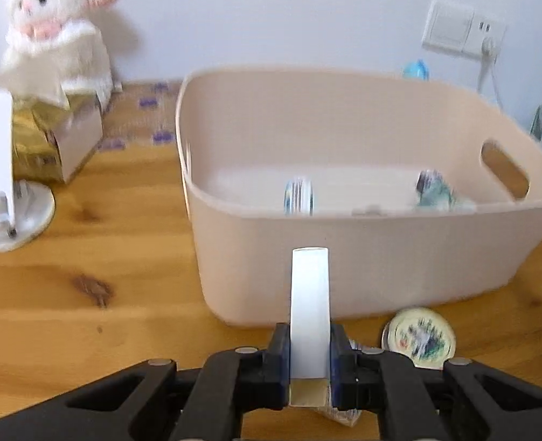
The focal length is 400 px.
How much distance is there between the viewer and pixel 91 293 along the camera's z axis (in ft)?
0.954

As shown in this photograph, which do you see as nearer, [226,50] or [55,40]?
[55,40]

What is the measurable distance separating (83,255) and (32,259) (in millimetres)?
51

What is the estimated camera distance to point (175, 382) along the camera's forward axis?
0.091 m

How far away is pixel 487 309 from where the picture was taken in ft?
1.011

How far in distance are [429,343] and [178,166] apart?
30.4 centimetres

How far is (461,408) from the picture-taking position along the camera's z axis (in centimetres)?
7.3

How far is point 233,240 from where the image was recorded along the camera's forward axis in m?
0.206

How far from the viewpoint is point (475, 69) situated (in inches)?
26.22

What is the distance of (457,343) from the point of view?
0.281 metres

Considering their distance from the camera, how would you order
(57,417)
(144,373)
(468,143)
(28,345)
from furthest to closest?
(468,143) > (28,345) > (144,373) > (57,417)

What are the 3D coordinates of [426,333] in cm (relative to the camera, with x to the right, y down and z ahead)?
(10.9, 8.0, 26.2)

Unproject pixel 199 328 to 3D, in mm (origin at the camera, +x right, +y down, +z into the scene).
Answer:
(-52, 76, 278)

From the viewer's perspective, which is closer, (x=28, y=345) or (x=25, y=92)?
(x=28, y=345)

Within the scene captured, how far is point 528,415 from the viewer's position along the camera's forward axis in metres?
0.058

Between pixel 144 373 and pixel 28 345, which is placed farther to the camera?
pixel 28 345

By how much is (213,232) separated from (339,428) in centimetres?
14.5

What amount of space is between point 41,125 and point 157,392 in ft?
1.193

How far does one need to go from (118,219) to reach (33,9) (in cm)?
29.7

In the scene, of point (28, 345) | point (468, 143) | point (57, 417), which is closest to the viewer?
point (57, 417)

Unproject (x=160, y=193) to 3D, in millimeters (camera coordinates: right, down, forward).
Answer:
(-108, -27, 386)

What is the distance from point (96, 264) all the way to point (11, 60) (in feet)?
1.022

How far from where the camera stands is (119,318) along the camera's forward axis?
276mm
